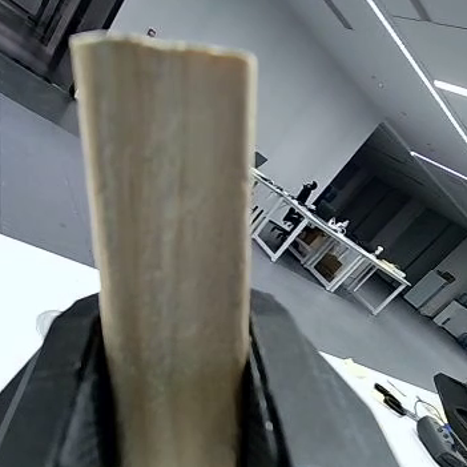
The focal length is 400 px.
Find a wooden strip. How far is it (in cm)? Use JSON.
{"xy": [166, 108], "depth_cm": 5.7}
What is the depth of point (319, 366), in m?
0.063
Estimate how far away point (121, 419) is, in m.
0.069
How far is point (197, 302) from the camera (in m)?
0.062
